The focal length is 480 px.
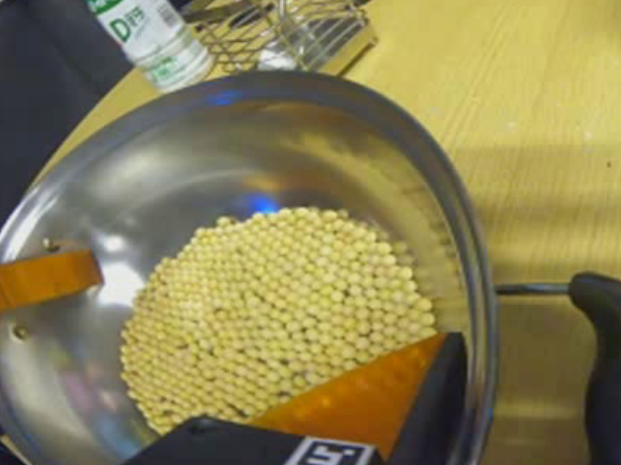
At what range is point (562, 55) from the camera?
24.6 centimetres

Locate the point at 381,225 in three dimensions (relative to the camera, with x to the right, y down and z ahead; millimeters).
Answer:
(32, -4, 212)

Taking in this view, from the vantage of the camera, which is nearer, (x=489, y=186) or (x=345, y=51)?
(x=489, y=186)

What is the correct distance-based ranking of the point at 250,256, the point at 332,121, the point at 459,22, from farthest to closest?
the point at 459,22 > the point at 250,256 > the point at 332,121

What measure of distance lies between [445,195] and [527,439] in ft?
0.34

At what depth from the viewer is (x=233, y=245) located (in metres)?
0.26

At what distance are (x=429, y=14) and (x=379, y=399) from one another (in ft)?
1.18

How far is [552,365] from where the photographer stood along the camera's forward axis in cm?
15.5

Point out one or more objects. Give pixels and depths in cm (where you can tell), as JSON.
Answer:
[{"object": "wire basket", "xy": [285, 11]}, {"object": "steel pot", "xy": [214, 161], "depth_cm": 26.0}, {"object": "drink bottle", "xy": [134, 11]}]

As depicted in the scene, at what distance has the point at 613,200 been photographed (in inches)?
6.85

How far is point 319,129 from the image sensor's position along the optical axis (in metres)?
0.20

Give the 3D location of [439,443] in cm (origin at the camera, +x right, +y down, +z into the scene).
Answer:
(2.3, 5.6, 9.7)

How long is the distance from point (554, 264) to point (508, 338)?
4.0 cm

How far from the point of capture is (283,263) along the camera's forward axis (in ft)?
0.79

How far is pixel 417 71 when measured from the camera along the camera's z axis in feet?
1.01

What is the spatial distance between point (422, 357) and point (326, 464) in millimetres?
63

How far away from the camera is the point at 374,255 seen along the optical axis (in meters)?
0.21

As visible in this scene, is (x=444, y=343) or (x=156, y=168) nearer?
(x=444, y=343)
